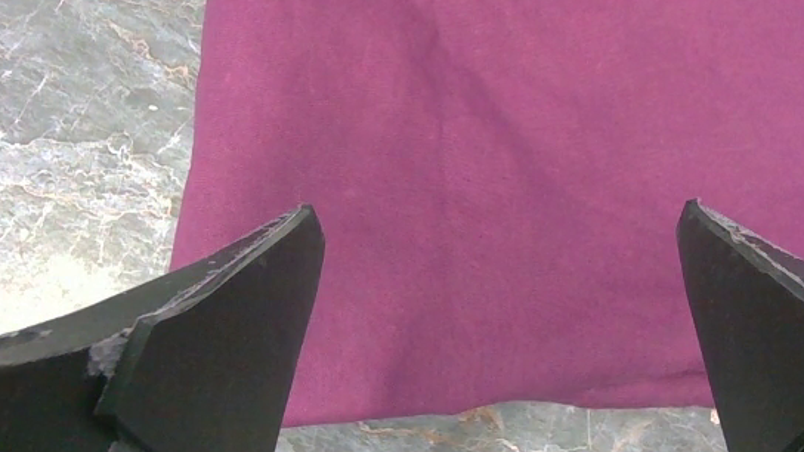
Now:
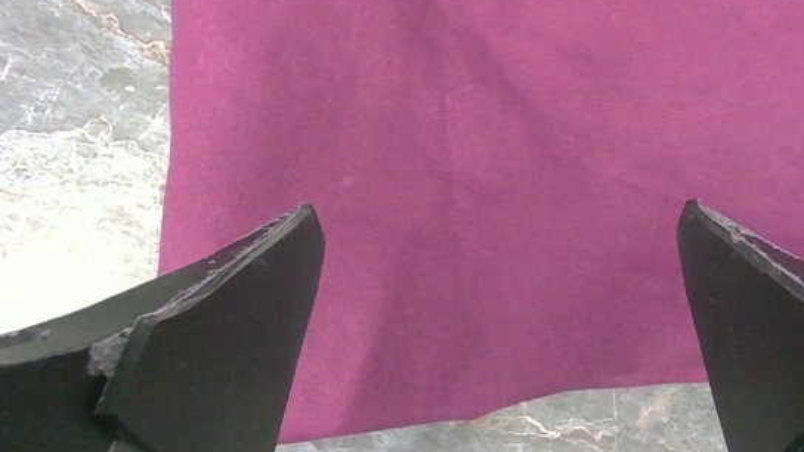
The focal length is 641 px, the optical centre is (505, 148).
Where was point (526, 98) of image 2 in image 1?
[517, 131]
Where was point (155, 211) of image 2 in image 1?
[166, 221]
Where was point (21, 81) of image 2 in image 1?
[54, 95]
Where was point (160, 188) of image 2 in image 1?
[172, 199]
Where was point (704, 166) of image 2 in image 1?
[678, 203]
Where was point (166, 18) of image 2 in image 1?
[191, 46]
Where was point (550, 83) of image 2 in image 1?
[539, 120]
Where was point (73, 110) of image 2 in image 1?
[98, 123]
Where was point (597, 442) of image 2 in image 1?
out of view
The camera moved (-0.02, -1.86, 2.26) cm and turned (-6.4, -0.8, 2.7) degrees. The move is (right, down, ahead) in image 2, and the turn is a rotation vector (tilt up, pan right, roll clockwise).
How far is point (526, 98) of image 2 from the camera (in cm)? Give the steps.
Match in image 1: (517, 131)
Lens distortion: small
Without the rotation = (517, 131) rotated by (6.4, 0.8, -2.7) degrees = (524, 58)
Shift in y = 58 − 98 = -40 px
Pixels from centre = 58 − 148 = -90 px
Depth = (focal length × move down − pixels from centre × move ahead) / shift = (641 × (-1.86) − (-90) × 2.26) / (-40) = (-1192.26 − (-203.4)) / (-40) = -988.86 / (-40) = 24.7 cm
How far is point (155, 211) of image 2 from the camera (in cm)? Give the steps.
Match in image 1: (166, 221)
Lens distortion: small
Without the rotation = (166, 221) rotated by (6.4, 0.8, -2.7) degrees = (182, 164)
Shift in y = 164 − 211 = -47 px
Pixels from centre = 164 − 148 = 16 px
Depth = (focal length × move down − pixels from centre × move ahead) / shift = (641 × (-1.86) − 16 × 2.26) / (-47) = (-1192.26 − 36.16) / (-47) = -1228.42 / (-47) = 26.1 cm
